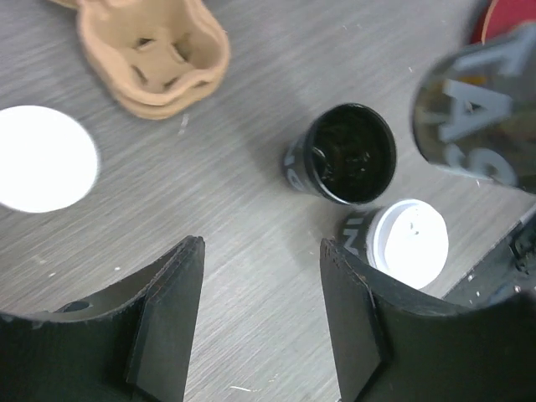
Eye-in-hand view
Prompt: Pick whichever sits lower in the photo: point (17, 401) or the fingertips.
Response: Point (17, 401).

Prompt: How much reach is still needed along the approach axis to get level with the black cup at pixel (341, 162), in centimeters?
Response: Around 18.2 cm.

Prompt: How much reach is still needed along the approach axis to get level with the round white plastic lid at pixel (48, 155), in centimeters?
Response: Around 12.8 cm.

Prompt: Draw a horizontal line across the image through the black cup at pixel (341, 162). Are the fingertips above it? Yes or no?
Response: No.

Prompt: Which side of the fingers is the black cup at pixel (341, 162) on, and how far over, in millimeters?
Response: Right by 84 mm.

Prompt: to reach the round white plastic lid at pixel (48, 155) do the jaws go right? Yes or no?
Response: No.

